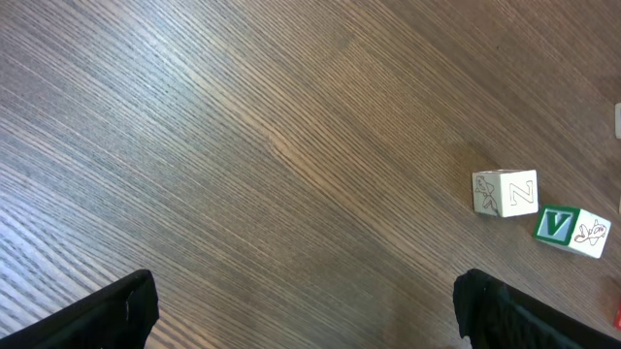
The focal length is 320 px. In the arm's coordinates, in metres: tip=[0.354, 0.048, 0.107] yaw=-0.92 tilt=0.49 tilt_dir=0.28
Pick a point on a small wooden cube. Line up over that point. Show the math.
Small wooden cube: pixel (503, 187)
Going straight down, the gripper lands at: (276, 224)
Gap right in the picture ≈ 0.148 m
Gap up in the picture ≈ 0.027 m
Picture right, in the arm's axes = (cos(yaw), sin(yaw)) = (cos(-0.92), sin(-0.92)) = (0.606, -0.796)
Picture up, in the arm's axes = (-sin(yaw), cos(yaw)) = (0.796, 0.606)
Move = gap right × picture right + gap up × picture up = 0.148 × (0.606, -0.796) + 0.027 × (0.796, 0.606) = (0.111, -0.101) m
Target = tip + move = (0.354, 0.048) + (0.111, -0.101) = (0.465, -0.053) m
Length of the move = √(0.111² + (-0.101)²) = 0.150 m
Lined up already (within 0.02 m)? 0.150 ≥ 0.02, so no
